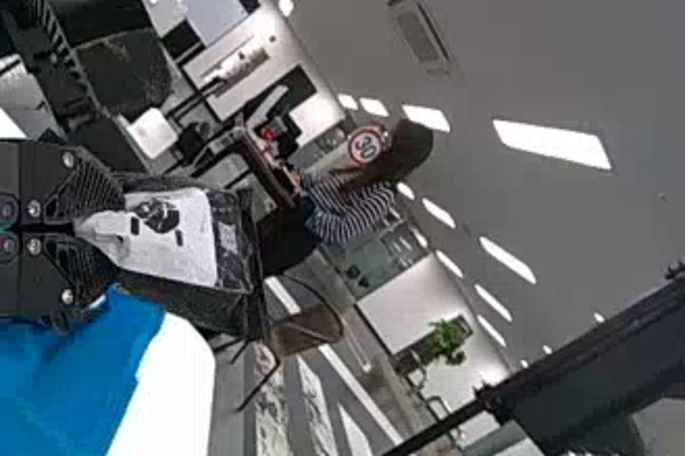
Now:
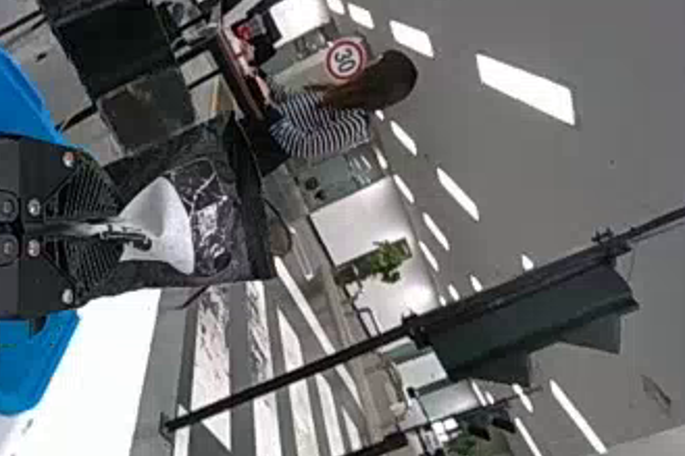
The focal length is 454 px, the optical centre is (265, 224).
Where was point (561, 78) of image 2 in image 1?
[585, 126]
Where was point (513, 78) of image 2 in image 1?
[534, 135]
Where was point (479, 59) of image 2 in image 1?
[497, 124]
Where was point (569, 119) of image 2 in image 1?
[604, 165]
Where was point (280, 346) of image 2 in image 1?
[347, 446]
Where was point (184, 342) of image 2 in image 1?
[245, 450]
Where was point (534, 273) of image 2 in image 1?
[611, 323]
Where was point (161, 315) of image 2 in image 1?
[217, 421]
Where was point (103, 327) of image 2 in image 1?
[161, 403]
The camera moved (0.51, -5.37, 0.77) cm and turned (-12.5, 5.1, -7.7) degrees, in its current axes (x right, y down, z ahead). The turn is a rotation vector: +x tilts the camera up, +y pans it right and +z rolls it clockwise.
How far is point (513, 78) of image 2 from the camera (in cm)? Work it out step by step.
In image 1: (534, 135)
Lens distortion: small
Corrected for the turn = (534, 135) rotated by (12.5, -5.1, 7.7) degrees = (512, 69)
Shift in y = 69 - 78 = -9 px, too small to triangulate
Depth ≈ 345.3 cm
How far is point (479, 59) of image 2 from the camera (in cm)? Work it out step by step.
In image 1: (497, 124)
Lens distortion: small
Corrected for the turn = (497, 124) rotated by (12.5, -5.1, 7.7) degrees = (480, 52)
Shift in y = 52 - 59 = -7 px, too small to triangulate
Depth ≈ 380.6 cm
